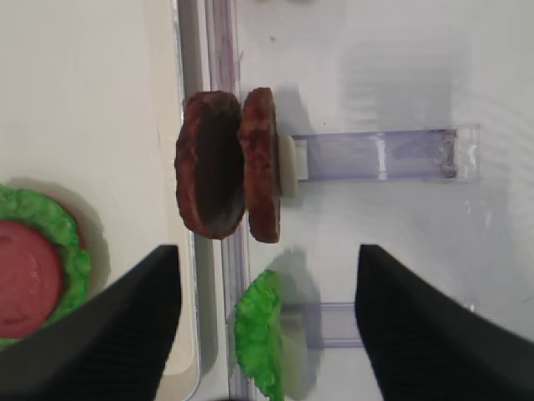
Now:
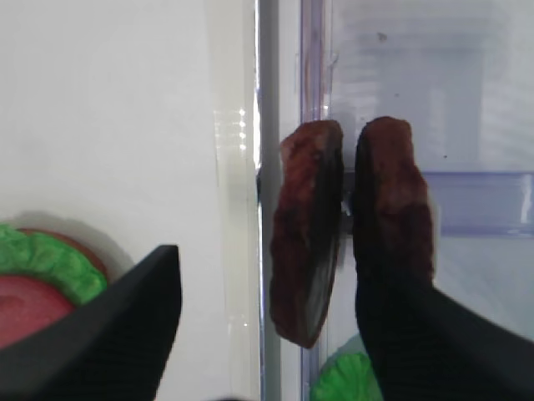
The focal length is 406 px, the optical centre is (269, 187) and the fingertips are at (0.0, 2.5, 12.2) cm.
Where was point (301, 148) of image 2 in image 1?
[193, 101]
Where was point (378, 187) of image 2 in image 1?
[241, 124]
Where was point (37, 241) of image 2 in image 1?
[23, 194]
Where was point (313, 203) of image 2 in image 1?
[199, 132]
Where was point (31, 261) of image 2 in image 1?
[17, 210]
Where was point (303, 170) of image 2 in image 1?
[192, 113]
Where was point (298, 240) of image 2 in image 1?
[189, 156]
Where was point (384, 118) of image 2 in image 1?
[258, 88]
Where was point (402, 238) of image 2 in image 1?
[251, 150]
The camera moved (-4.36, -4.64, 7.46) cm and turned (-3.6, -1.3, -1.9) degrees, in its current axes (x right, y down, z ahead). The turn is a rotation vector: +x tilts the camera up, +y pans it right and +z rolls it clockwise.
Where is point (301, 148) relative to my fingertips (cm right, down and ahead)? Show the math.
Same point in image 1: (193, 101)
Lens distortion: small
Without the rotation = (193, 101) rotated by (3.6, 1.3, 1.9) degrees = (205, 72)
Disparity in x = 205 − 301 = -96 px
Pixels from centre = 205 − 269 = -64 px
Depth = (focal length × move right − pixels from centre × move ahead) / disparity = (406 × (-4.36) − (-64) × 7.46) / (-96) = (-1770.16 − (-477.44)) / (-96) = -1292.72 / (-96) = 13.5 cm
Right of the camera = (x − centre x) × depth / focal length = (301 − 269) × 13.5 / 406 = 1.1 cm
Down from the camera = (y − centre y) × depth / focal length = (148 − 187) × 13.5 / 406 = -1.3 cm
Offset = (right, down, depth) − fingertips = (1.1, -1.3, 13.5) − (0.0, 2.5, 12.2) = (1.1, -3.8, 1.3) cm
Would closing now pinch that exact spot? no
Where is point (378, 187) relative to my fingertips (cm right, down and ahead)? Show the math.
Same point in image 1: (241, 124)
Lens distortion: small
Without the rotation = (241, 124) rotated by (3.6, 1.3, 1.9) degrees = (253, 97)
Disparity in x = 253 − 378 = -125 px
Pixels from centre = 253 − 269 = -16 px
Depth = (focal length × move right − pixels from centre × move ahead) / disparity = (406 × (-4.36) − (-16) × 7.46) / (-125) = (-1770.16 − (-119.36)) / (-125) = -1650.8 / (-125) = 13.2 cm
Right of the camera = (x − centre x) × depth / focal length = (378 − 269) × 13.2 / 406 = 3.5 cm
Down from the camera = (y − centre y) × depth / focal length = (187 − 187) × 13.2 / 406 = 0.0 cm
Offset = (right, down, depth) − fingertips = (3.5, 0.0, 13.2) − (0.0, 2.5, 12.2) = (3.5, -2.5, 1.0) cm
Would closing now pinch that exact spot? no
